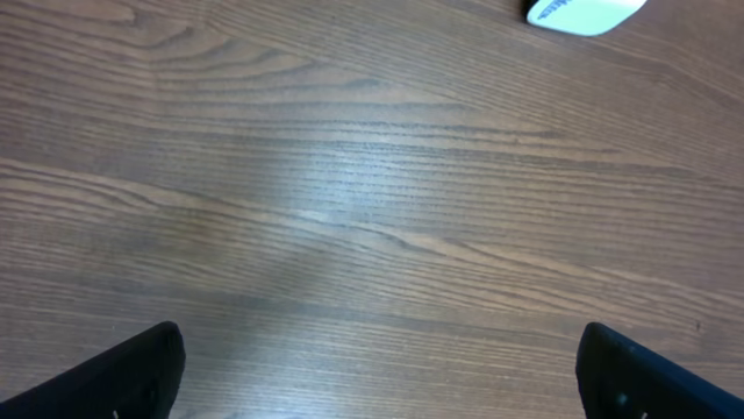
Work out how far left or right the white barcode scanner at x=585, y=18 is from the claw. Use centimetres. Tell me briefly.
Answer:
For the white barcode scanner at x=585, y=18: 18.6 centimeters right.
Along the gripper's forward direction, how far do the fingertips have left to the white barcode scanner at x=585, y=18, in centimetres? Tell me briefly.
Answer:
Looks like 29.9 centimeters.
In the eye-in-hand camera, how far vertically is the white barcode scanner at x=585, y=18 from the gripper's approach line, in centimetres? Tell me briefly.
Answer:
Shift 7.9 centimeters up to line up.
